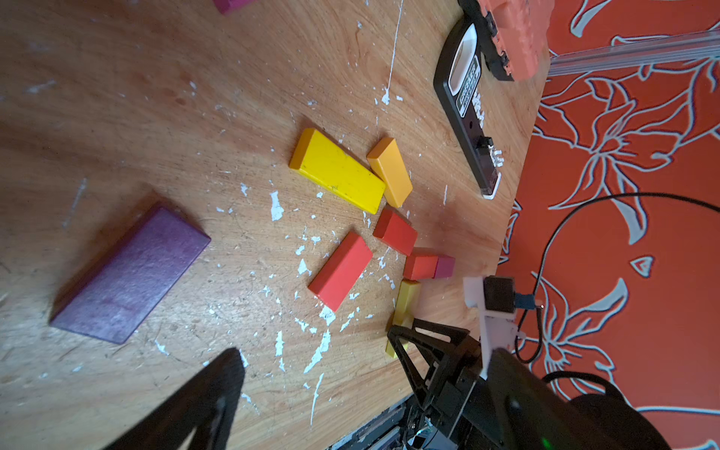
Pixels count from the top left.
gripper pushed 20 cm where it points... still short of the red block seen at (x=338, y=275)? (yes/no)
no

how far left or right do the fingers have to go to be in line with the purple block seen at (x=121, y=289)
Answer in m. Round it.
left: 0.11 m

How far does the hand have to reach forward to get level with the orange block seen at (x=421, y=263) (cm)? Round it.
about 20 cm

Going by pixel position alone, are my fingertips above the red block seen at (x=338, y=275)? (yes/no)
no

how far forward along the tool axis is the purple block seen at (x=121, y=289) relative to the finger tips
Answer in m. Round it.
about 0.03 m

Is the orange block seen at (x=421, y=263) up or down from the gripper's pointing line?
down

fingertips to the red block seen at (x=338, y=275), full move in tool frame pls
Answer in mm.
left: 21 mm, down: 50 mm and forward: 109 mm

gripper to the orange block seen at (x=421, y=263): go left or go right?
right

